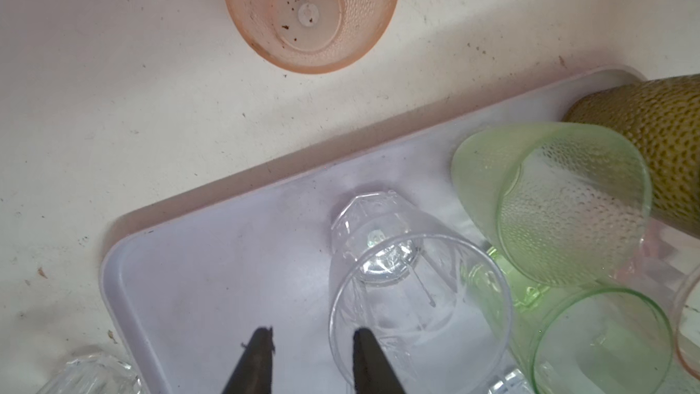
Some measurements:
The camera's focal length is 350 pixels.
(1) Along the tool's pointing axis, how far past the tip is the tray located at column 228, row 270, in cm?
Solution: Approximately 12.1 centimeters.
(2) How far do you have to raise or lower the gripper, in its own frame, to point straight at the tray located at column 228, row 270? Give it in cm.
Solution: Down by 8.8 centimeters.
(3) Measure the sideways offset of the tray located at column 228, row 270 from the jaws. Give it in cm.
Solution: Left by 5.6 centimeters.
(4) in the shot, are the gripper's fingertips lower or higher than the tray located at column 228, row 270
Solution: Lower.
